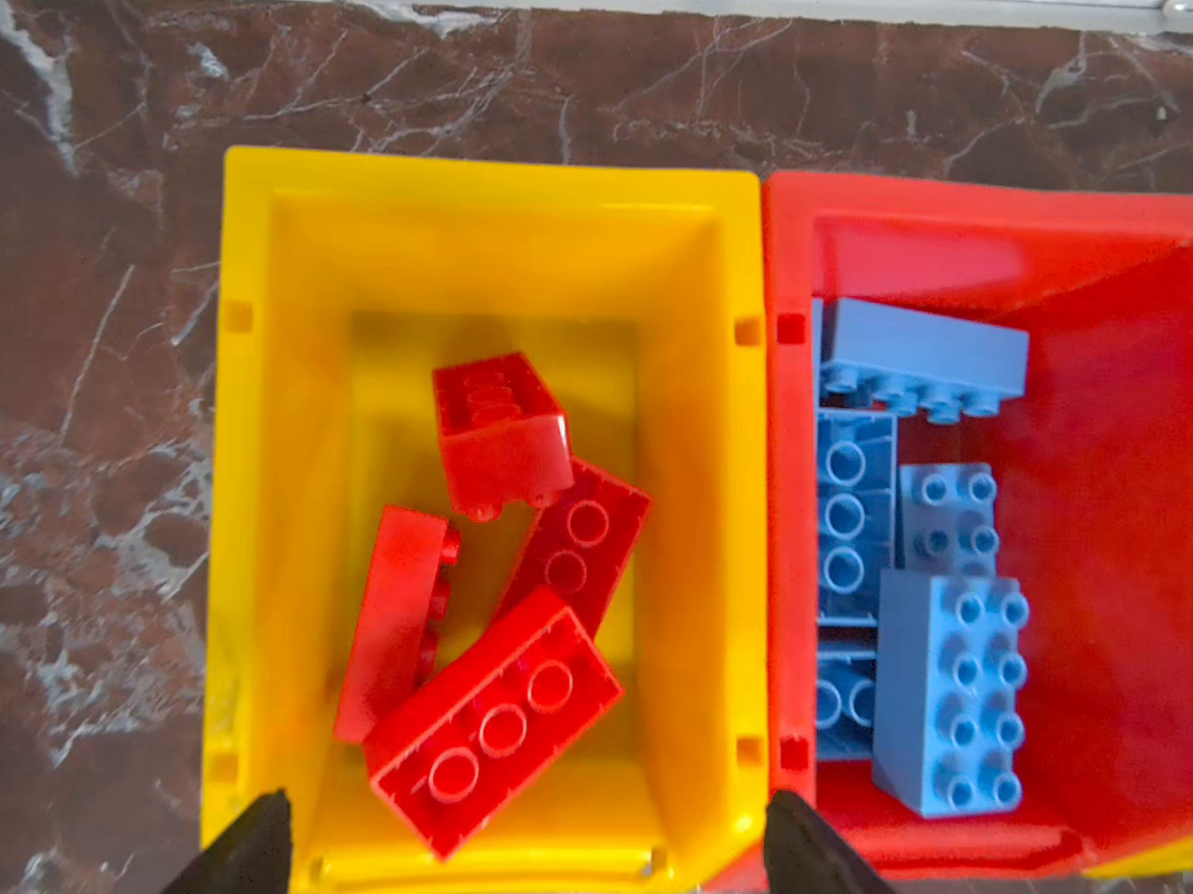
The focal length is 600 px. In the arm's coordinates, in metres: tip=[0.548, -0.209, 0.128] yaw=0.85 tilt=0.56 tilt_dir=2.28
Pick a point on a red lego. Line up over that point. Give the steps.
Red lego: at (486, 726)
Where the gripper would land: (505, 714)
Gap right in the image: about -0.005 m
Gap up in the image: about -0.003 m
Image right, in the arm's axes = (cos(yaw), sin(yaw)) = (cos(0.85), sin(0.85)) = (0.660, 0.751)
Image up, in the arm's axes = (-sin(yaw), cos(yaw)) = (-0.751, 0.660)
Move = gap right * image right + gap up * image up = -0.005 * (0.660, 0.751) + (-0.003) * (-0.751, 0.660) = (-0.001, -0.006) m
Target = tip + move = (0.548, -0.209) + (-0.001, -0.006) = (0.547, -0.215) m
Length of the move = sqrt((-0.001)^2 + (-0.006)^2) = 0.006 m
Already lined up (within 0.02 m)? 0.006 < 0.02, so yes
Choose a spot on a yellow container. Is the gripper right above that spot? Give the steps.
Yellow container: at (397, 268)
Where the gripper would land: (505, 714)
Gap right in the image: about -0.029 m
Gap up in the image: about 0.114 m
Image right, in the arm's axes = (cos(yaw), sin(yaw)) = (cos(0.85), sin(0.85)) = (0.660, 0.751)
Image up, in the arm's axes = (-sin(yaw), cos(yaw)) = (-0.751, 0.660)
Move = gap right * image right + gap up * image up = -0.029 * (0.660, 0.751) + 0.114 * (-0.751, 0.660) = (-0.105, 0.053) m
Target = tip + move = (0.548, -0.209) + (-0.105, 0.053) = (0.443, -0.156) m
Length of the move = sqrt((-0.105)^2 + 0.053^2) = 0.118 m
Lined up (within 0.02 m)? 0.118 >= 0.02, so no
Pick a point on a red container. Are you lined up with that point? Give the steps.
Red container: at (1118, 449)
Where the gripper would land: (505, 714)
Gap right in the image: about 0.171 m
Gap up in the image: about 0.065 m
Image right, in the arm's axes = (cos(yaw), sin(yaw)) = (cos(0.85), sin(0.85)) = (0.660, 0.751)
Image up, in the arm's axes = (-sin(yaw), cos(yaw)) = (-0.751, 0.660)
Move = gap right * image right + gap up * image up = 0.171 * (0.660, 0.751) + 0.065 * (-0.751, 0.660) = (0.064, 0.171) m
Target = tip + move = (0.548, -0.209) + (0.064, 0.171) = (0.612, -0.038) m
Length of the move = sqrt(0.064^2 + 0.171^2) = 0.183 m
Lined up (within 0.02 m)? 0.183 >= 0.02, so no
